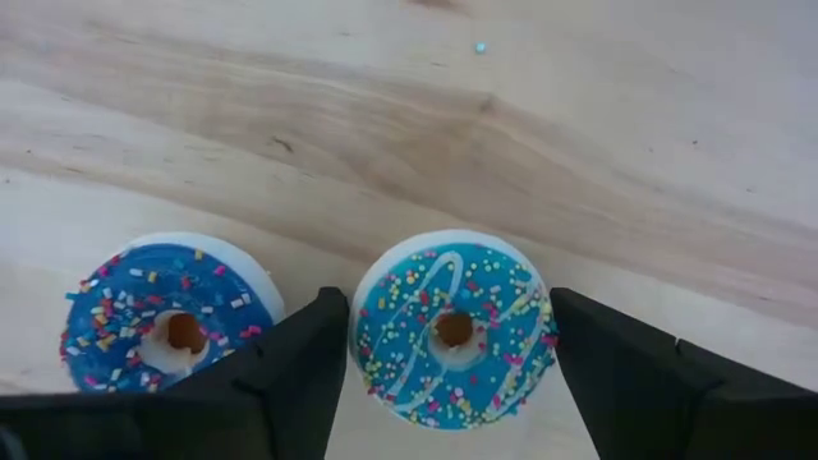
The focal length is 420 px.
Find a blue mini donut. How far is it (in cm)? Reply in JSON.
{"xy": [453, 270], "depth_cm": 8.4}
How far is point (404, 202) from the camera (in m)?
0.100
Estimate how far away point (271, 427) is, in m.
0.061
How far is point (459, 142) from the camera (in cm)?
9.9
